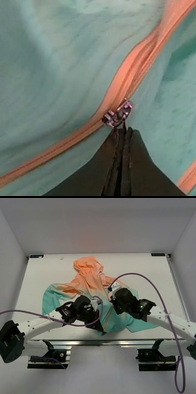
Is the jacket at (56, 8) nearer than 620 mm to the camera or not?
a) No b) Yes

b

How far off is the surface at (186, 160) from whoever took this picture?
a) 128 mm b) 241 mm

b

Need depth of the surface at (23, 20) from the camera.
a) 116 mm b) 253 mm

b

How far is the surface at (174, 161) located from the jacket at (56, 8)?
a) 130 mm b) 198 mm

a

